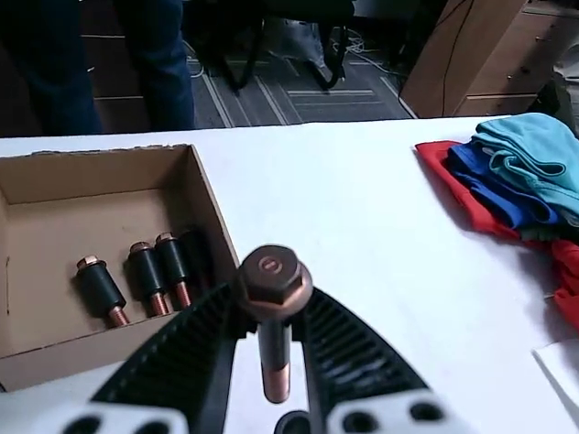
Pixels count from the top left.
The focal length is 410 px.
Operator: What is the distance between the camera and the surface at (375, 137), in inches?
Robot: 20.5 in
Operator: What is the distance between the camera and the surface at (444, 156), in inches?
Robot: 20.2 in
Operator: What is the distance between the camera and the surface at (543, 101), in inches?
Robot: 83.1 in
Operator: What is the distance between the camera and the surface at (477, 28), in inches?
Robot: 70.2 in
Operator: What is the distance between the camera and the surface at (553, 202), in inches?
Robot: 16.4 in
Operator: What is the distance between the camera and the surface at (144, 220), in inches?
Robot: 14.0 in
